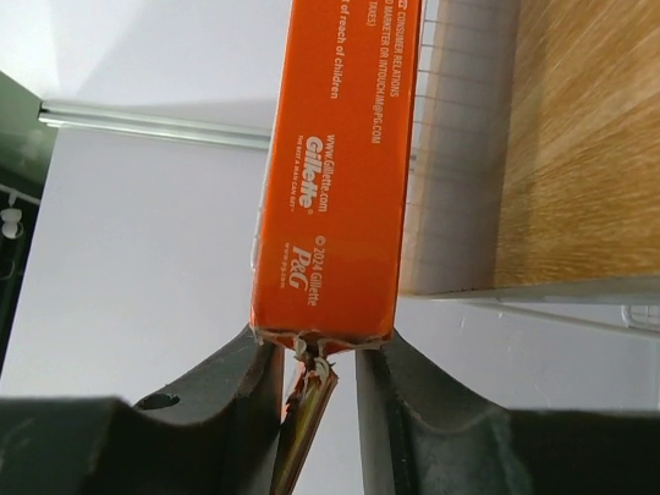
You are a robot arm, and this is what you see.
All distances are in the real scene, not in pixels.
dist the point at (252, 218) to the point at (432, 330): 32 cm
dist the point at (84, 181) to the point at (274, 348): 74 cm
dist the point at (304, 31) to the point at (43, 142): 244 cm
distance camera to the point at (84, 181): 74 cm
the point at (274, 348) camera range: 10 cm
